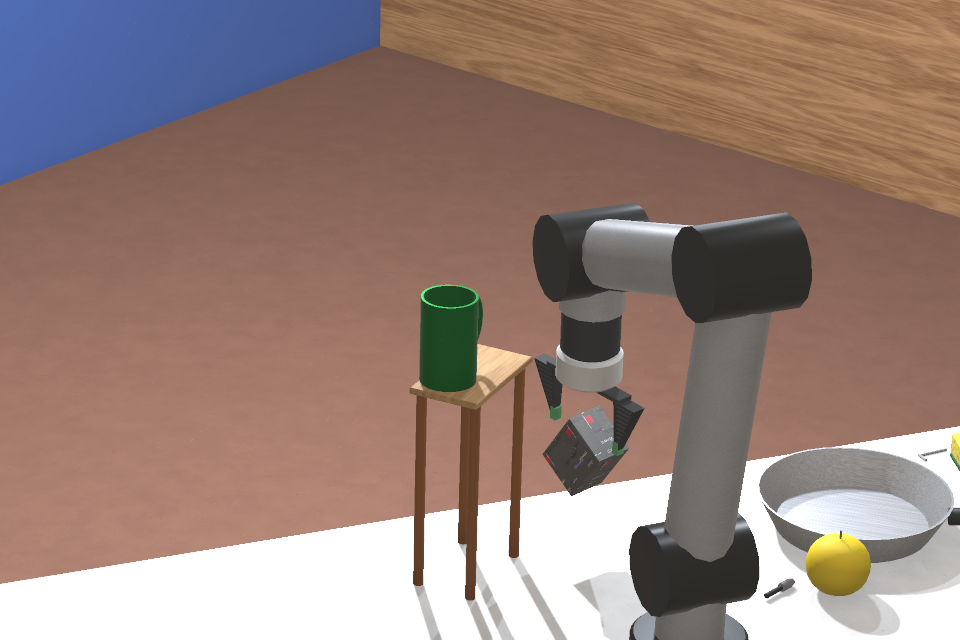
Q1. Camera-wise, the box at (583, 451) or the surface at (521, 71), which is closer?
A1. box at (583, 451)

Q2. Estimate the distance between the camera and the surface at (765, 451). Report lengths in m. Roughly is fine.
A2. 5.5

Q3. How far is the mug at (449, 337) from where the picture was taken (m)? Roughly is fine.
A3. 3.2

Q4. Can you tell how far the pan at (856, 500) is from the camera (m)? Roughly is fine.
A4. 3.5

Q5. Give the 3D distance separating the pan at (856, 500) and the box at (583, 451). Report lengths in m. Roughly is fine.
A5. 0.4

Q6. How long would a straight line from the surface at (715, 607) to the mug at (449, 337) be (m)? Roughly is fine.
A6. 0.4

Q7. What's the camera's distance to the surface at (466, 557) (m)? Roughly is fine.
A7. 3.3

